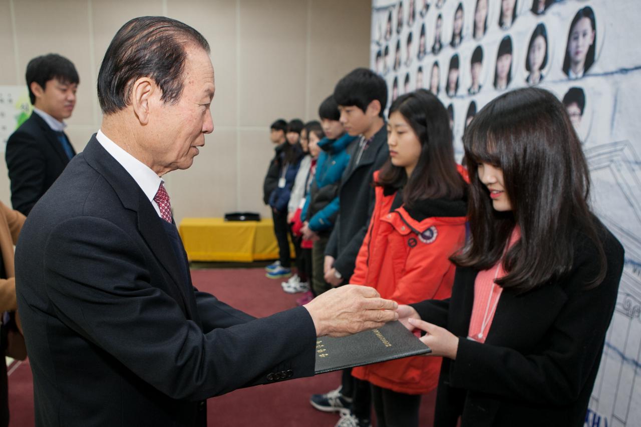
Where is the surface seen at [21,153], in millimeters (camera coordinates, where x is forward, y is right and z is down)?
(2312, -1570, -313)

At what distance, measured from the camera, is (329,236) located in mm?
3115

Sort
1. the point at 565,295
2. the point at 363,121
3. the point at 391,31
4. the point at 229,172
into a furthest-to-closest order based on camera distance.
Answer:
the point at 229,172 → the point at 391,31 → the point at 363,121 → the point at 565,295

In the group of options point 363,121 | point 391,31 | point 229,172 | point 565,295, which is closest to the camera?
point 565,295

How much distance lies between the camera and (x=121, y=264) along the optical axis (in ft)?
2.50

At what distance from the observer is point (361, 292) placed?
1017mm

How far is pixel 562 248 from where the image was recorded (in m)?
1.04

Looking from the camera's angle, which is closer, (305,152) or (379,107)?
(379,107)

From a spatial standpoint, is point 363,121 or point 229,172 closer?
point 363,121

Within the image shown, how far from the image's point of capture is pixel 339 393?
8.58 feet

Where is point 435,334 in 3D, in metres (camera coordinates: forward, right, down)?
(1.17, 0.31, 0.32)

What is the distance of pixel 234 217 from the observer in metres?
6.03

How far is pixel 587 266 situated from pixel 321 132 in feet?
10.4

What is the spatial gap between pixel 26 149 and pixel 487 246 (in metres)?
2.32

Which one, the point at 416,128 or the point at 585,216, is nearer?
the point at 585,216

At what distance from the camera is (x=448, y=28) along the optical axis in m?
2.82

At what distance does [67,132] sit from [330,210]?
15.2 feet

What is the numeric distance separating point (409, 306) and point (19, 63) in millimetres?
6473

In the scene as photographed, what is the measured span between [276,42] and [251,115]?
3.50 ft

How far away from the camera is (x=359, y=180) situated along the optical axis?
2.38 metres

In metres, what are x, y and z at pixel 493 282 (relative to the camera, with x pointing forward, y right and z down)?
(1.25, 0.49, 0.20)

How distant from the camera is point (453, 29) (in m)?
2.73

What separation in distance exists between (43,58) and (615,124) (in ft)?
9.18
